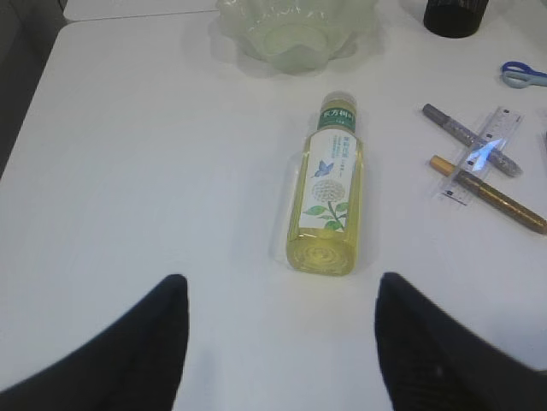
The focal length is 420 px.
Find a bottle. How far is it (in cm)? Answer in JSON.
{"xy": [329, 201], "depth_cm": 35.9}
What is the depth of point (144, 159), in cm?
48.1
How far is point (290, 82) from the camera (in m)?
0.558
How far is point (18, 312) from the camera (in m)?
0.375
